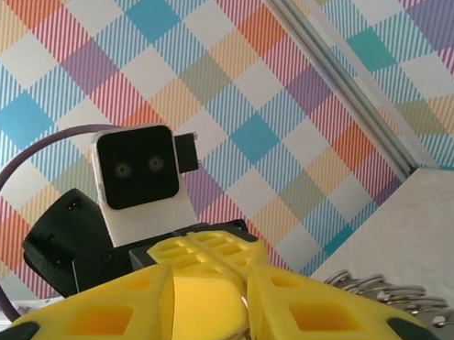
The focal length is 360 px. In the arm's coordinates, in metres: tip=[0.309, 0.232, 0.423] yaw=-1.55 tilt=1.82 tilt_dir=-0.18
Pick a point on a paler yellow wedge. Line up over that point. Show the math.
Paler yellow wedge: pixel (204, 315)
Where the gripper would land: below the image
Error right in the image ≈ -0.017 m
Error up in the image ≈ 0.023 m
Image right, in the arm's axes = (cos(yaw), sin(yaw)) = (cos(-1.55), sin(-1.55)) = (0.021, -1.000)
Image up, in the arm's axes = (-sin(yaw), cos(yaw)) = (1.000, 0.021)
Move = error right × image right + error up × image up = -0.017 × (0.021, -1.000) + 0.023 × (1.000, 0.021) = (0.023, 0.017) m
Target = tip + move = (0.309, 0.232) + (0.023, 0.017) = (0.332, 0.249) m
Length of the move = √(0.023² + 0.017²) = 0.029 m
Lined up before moving (within 0.02 m)? 0.029 ≥ 0.02, so no
